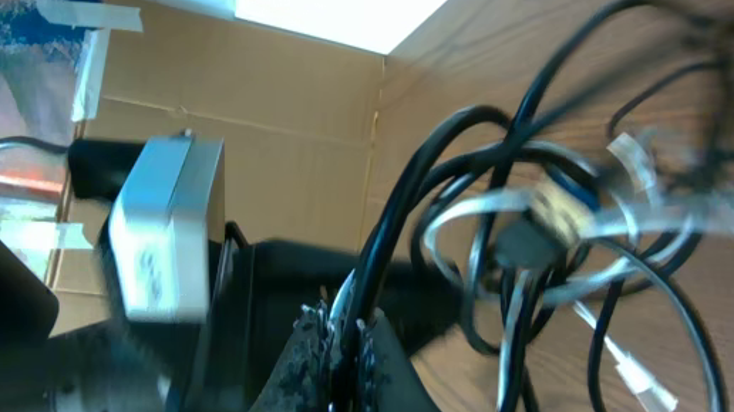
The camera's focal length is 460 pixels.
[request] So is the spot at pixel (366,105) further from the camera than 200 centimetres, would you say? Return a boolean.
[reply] false
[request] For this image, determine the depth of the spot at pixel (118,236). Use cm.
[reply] about 12.0 centimetres
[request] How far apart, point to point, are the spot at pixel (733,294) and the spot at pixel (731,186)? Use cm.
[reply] about 7.1 centimetres
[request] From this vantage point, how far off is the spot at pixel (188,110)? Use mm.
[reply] about 916 millimetres
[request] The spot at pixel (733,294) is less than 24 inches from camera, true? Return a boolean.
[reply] true
